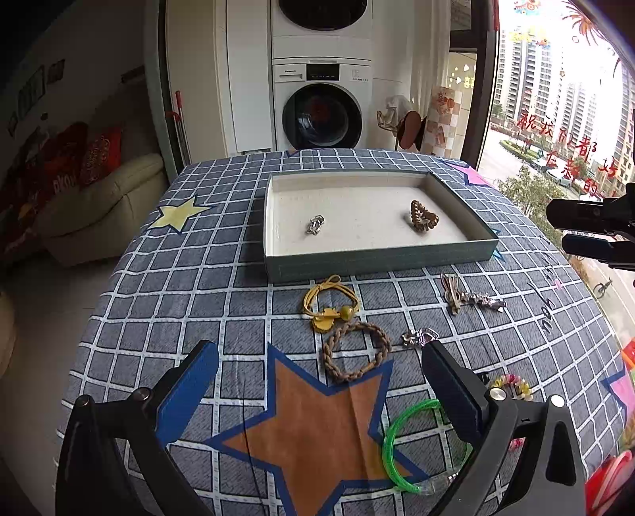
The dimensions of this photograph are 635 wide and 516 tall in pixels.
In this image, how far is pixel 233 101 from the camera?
115.6cm

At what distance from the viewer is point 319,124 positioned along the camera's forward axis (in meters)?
1.25

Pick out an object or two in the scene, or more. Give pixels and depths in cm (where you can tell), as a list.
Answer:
- brown coil hair tie [423,216]
- washing machine [322,115]: 120.4 cm
- braided brown bracelet [381,342]
- star hairpin [472,298]: 22.5 cm
- sofa [102,206]
- yellow hair tie [330,304]

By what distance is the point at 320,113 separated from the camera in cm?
119.5

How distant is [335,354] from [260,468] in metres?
0.11

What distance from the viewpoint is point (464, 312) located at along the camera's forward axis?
0.22 meters

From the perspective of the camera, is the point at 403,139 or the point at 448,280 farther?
the point at 403,139

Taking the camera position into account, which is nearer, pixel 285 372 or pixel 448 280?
pixel 285 372

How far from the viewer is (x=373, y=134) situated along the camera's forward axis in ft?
4.54

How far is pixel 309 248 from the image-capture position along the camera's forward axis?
28.6 centimetres

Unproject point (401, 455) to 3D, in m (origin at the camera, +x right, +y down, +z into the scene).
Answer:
(0.058, 0.131, 0.132)

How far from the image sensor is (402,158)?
1.777ft

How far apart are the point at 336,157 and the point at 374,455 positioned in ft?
1.82

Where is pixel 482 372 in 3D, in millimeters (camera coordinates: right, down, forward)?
(146, 91, 170)

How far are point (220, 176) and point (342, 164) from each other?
264 millimetres

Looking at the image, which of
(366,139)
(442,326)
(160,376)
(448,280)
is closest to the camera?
(160,376)

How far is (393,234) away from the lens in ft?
1.00

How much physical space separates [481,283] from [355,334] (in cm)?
17.0
